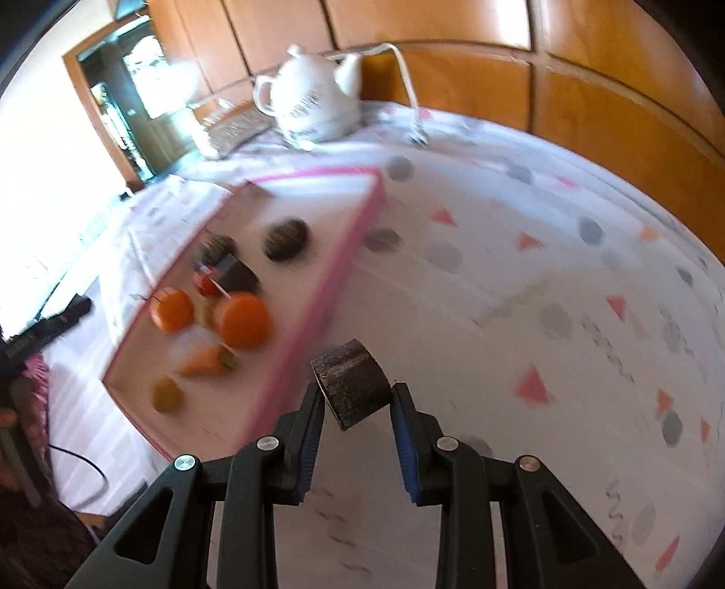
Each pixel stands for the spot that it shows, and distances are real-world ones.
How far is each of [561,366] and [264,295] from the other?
23.4cm

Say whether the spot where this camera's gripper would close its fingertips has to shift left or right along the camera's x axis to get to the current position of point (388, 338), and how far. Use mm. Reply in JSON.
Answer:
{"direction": "right", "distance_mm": 20}

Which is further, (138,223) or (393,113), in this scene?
(138,223)

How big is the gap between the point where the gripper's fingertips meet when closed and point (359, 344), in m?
0.03

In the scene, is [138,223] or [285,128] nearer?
[285,128]

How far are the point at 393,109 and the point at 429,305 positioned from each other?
0.41 meters

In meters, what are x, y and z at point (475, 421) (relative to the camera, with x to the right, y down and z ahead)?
(0.070, 0.062, 0.145)

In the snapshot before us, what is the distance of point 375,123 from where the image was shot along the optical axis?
0.42 m

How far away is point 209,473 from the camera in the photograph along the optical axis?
65 millimetres

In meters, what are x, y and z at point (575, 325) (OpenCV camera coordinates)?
(0.166, 0.007, 0.164)

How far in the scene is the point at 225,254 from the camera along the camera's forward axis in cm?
24.5

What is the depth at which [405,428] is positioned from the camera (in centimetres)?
8.8

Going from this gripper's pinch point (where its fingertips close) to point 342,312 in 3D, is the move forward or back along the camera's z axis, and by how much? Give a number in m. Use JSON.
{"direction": "forward", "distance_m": 0.073}

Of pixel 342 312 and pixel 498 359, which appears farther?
pixel 342 312

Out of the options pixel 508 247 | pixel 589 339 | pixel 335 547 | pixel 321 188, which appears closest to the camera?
pixel 335 547

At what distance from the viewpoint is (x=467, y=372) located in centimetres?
16.3

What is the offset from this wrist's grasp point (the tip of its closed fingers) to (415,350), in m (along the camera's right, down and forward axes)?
(0.037, -0.015, 0.049)

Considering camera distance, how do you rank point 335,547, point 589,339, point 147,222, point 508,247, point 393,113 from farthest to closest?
point 147,222 → point 393,113 → point 508,247 → point 589,339 → point 335,547

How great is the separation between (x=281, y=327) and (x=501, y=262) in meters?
0.18

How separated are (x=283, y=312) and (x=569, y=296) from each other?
0.23 meters

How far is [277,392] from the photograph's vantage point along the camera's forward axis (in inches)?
6.19

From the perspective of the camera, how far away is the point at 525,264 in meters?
0.20

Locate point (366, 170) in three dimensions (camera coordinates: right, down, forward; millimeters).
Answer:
(10, -150, 259)

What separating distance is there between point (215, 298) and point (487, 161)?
1.015 feet

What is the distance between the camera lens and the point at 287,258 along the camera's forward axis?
23.8cm

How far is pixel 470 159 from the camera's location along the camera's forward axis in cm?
25.8

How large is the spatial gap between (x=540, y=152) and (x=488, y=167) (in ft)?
0.41
